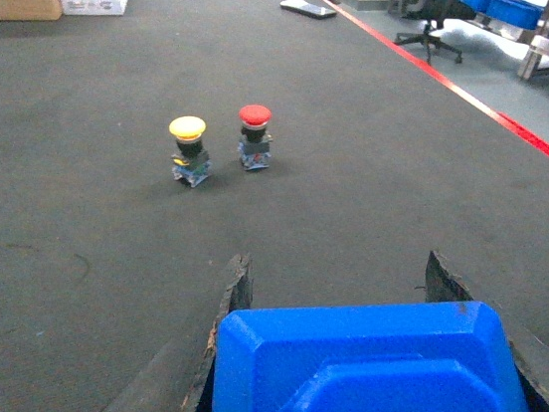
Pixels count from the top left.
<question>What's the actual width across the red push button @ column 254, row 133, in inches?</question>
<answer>1.4 inches</answer>
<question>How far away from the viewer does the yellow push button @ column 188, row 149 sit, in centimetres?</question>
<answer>46.1 centimetres</answer>
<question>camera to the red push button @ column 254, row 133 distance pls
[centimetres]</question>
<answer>49.6 centimetres</answer>
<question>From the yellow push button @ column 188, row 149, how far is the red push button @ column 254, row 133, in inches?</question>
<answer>3.2 inches</answer>
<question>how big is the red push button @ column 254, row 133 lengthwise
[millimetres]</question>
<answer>85 millimetres</answer>
